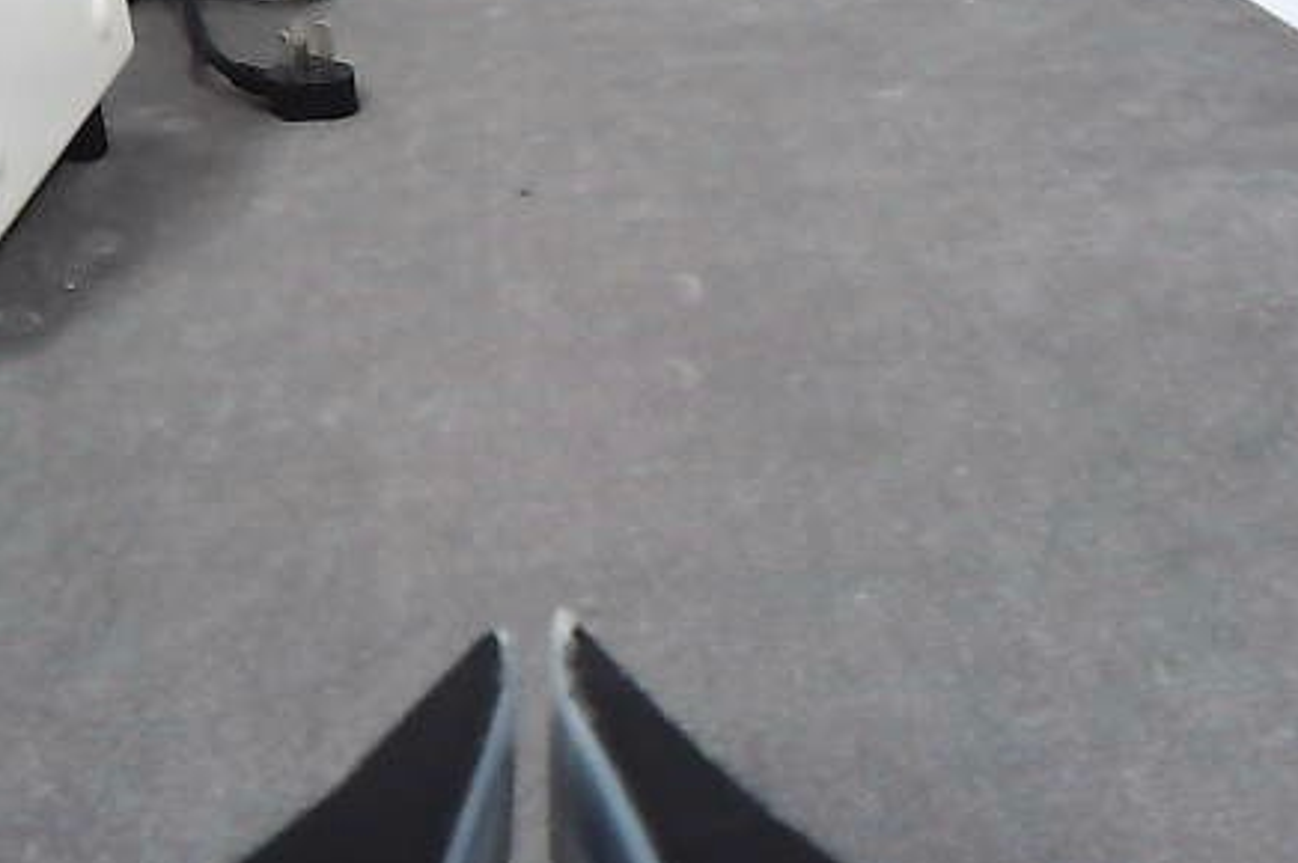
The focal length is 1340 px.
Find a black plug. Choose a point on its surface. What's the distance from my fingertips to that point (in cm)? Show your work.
Where the fingertips would meet: at (543, 662), depth ~ 13.4 cm
Black plug: at (314, 87), depth ~ 55.7 cm
Ahead = object depth - fingertip depth = 55.7 - 13.4 = 42.3 cm
Right of the fingertips ~ -9.6 cm
Down from the fingertips ~ -15.7 cm
Total distance = sqrt(ahead**2 + right**2 + down**2) = sqrt(42.3**2 + (-9.6)**2 + (-15.7)**2) = 46.1 cm
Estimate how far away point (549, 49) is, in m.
0.636
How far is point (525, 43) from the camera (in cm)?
64.0
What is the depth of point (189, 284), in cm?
44.3
